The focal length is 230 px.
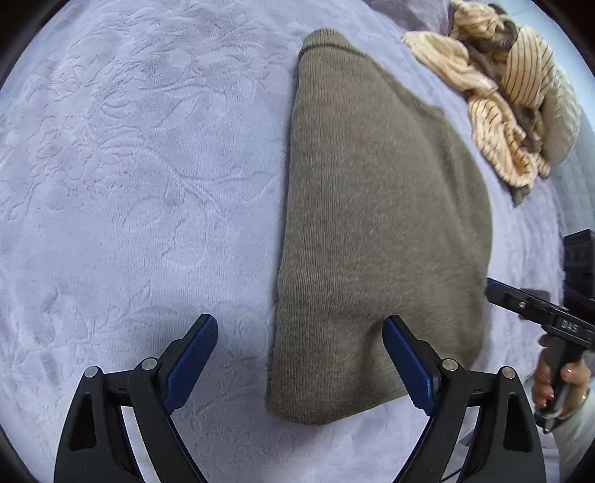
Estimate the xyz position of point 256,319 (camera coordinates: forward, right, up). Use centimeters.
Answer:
(12.1, -2.3, -3.7)

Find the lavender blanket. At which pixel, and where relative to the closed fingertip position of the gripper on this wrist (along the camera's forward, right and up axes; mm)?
(130, 167), offset (-33, -95, 83)

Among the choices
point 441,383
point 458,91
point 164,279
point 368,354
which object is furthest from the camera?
point 458,91

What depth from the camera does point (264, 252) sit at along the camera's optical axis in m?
0.13

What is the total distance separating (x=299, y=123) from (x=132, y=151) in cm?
10.2

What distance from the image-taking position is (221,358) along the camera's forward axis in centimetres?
11.2

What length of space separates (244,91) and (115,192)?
0.11m

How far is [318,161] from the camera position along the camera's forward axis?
12.0 cm

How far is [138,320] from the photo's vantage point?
0.10m

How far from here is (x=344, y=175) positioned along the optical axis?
123 millimetres

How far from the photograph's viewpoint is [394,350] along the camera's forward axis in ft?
0.33

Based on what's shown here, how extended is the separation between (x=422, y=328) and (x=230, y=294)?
0.13 meters

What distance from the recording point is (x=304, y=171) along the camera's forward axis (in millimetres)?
121

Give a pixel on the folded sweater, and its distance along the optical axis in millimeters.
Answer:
(379, 223), 129 millimeters

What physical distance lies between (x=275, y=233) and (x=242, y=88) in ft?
0.35

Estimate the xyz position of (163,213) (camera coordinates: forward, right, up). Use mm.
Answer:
(105, -72, 21)

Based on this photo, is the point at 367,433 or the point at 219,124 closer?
the point at 219,124

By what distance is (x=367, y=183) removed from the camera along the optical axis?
127 millimetres

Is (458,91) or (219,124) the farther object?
(458,91)
